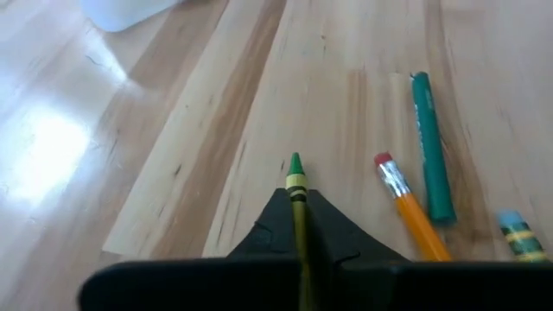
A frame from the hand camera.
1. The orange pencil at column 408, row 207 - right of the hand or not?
yes
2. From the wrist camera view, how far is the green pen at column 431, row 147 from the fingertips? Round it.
about 5cm
